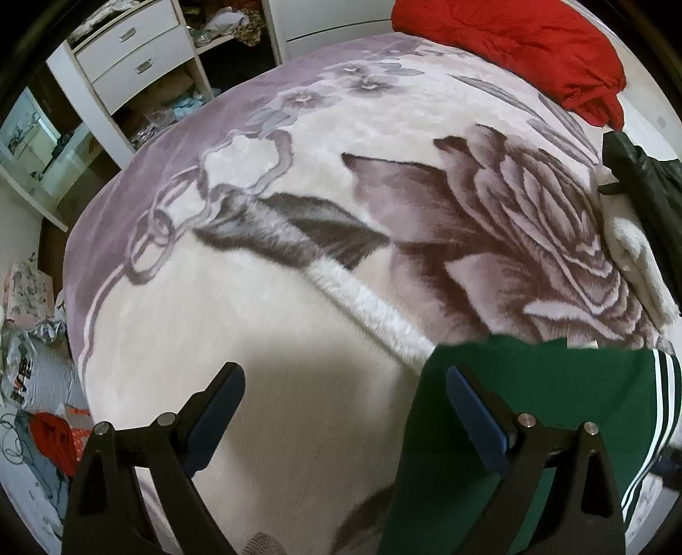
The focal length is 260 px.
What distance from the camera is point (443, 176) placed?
25.9 centimetres

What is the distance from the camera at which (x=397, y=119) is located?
30.6 centimetres

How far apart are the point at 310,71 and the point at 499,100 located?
0.38 meters

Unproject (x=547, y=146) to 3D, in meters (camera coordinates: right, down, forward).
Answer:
(0.351, -0.253, 0.307)

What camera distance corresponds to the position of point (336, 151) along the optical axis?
0.920 feet

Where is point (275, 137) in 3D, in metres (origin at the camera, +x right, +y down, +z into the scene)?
(-0.098, -0.208, 0.303)

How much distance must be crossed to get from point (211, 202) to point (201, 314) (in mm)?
135

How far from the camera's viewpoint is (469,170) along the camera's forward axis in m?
0.26

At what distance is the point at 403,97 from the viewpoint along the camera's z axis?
1.090ft

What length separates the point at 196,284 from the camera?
0.23m

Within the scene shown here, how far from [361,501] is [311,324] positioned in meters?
0.15

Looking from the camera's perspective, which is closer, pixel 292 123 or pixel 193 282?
pixel 193 282

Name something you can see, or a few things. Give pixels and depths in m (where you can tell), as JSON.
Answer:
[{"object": "floral blanket", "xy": [264, 325], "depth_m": 0.208}, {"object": "white fleece", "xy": [640, 269]}]

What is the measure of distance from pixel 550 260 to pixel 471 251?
107mm

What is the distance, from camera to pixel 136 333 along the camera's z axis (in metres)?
0.21

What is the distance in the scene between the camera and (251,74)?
33.52 inches

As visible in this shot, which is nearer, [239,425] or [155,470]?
[155,470]

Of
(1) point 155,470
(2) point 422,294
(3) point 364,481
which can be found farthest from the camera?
(2) point 422,294
